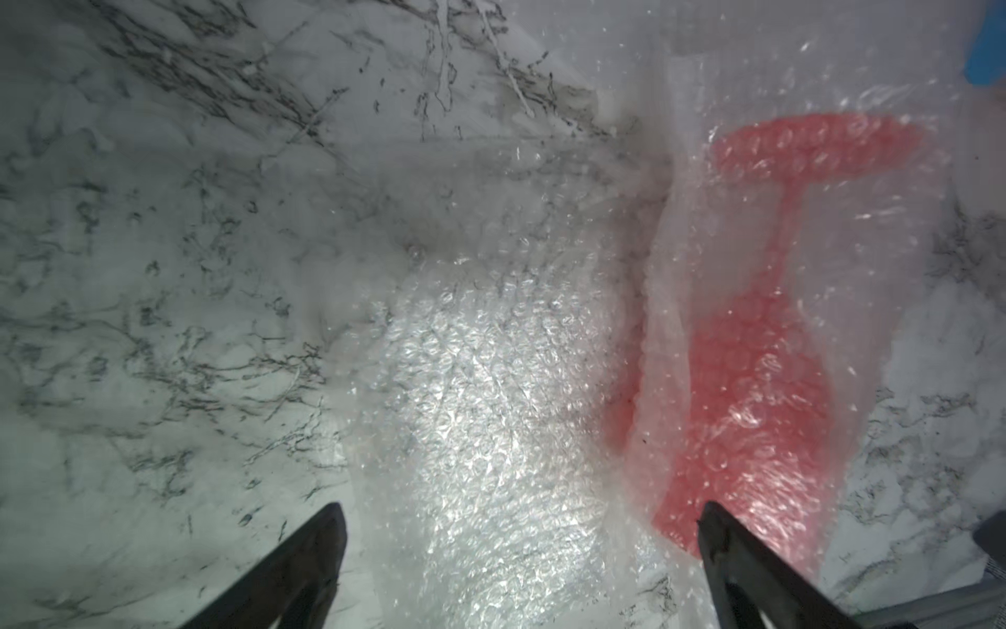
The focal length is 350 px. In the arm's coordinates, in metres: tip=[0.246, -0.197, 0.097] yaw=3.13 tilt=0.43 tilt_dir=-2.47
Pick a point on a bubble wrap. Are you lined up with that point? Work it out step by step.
Bubble wrap: pixel (480, 365)
Where the gripper would land: (456, 393)
Offset right in the picture ≈ 0.012 m
Offset up in the picture ≈ 0.012 m
Picture right, in the arm's axes = (cos(yaw), sin(yaw)) = (cos(3.13), sin(3.13)) = (-1.000, 0.012)
Picture up, in the arm's axes = (-sin(yaw), cos(yaw)) = (-0.012, -1.000)
Move = offset right × picture right + offset up × picture up = 0.012 × (-1.000, 0.012) + 0.012 × (-0.012, -1.000) = (-0.012, -0.012) m
Goal = tip + move = (0.246, -0.197) + (-0.012, -0.012) = (0.234, -0.209) m
Distance to move = √((-0.012)² + (-0.012)²) = 0.017 m
Lined up (within 0.02 m)? 0.017 < 0.02, so yes
